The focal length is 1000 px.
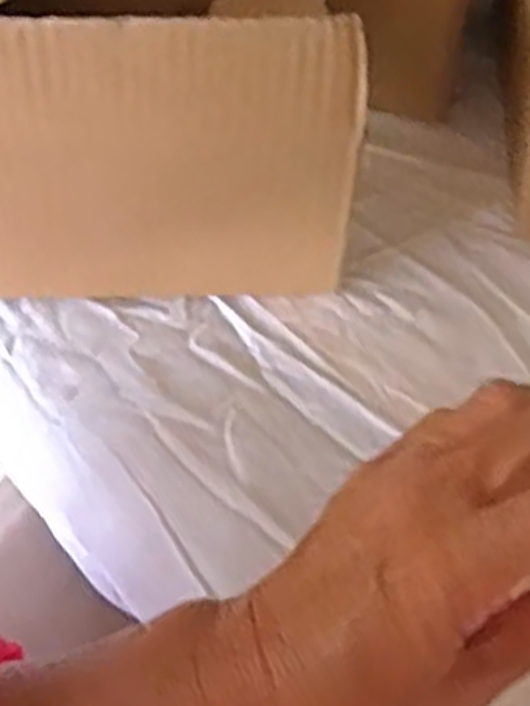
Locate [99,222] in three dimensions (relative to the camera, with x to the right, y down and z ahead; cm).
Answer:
(-7.0, -5.5, 41.5)

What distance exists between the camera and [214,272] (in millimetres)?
451

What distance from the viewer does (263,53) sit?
1.109 ft

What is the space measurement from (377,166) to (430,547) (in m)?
0.296

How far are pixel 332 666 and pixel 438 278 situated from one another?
246 millimetres

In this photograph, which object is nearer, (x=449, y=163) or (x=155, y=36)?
(x=155, y=36)

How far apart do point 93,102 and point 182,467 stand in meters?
0.163

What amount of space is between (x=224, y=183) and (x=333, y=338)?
0.103 m

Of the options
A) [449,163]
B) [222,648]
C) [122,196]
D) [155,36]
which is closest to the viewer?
[222,648]

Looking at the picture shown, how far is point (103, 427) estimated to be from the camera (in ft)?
1.445

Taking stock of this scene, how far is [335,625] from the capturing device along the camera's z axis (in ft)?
0.890

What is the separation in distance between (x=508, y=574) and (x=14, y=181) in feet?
0.793

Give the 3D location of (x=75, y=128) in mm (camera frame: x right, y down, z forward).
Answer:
(-70, -83, 362)

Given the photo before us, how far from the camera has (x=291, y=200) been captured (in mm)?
401

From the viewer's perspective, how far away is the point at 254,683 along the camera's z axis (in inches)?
10.98

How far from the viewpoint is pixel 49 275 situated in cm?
44.9

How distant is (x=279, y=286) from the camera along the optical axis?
18.14 inches

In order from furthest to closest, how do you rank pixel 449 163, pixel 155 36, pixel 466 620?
pixel 449 163 → pixel 155 36 → pixel 466 620

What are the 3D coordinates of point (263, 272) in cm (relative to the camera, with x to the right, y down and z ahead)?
(-0.1, -3.7, 45.0)

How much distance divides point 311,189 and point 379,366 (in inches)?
3.68

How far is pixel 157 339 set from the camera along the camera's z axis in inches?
18.11

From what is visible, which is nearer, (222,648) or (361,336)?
(222,648)

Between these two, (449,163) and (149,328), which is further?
(449,163)
